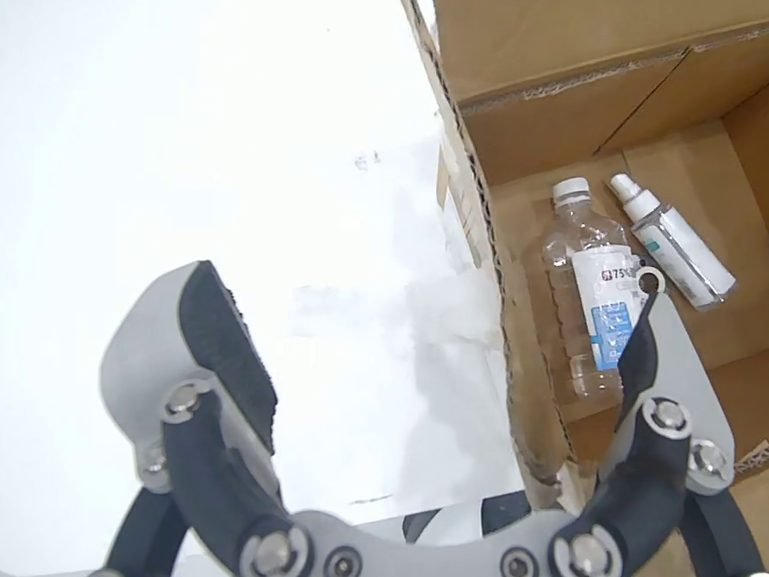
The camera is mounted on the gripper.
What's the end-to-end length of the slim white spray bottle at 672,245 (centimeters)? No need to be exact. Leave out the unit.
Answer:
14
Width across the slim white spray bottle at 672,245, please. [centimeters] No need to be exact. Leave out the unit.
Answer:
4
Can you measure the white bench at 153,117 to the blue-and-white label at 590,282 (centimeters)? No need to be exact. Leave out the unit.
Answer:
42
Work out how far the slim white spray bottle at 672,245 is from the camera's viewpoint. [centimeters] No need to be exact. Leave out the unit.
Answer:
35
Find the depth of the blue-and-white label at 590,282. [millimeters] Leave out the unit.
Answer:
317
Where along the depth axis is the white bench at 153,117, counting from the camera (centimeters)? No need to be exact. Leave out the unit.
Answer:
38
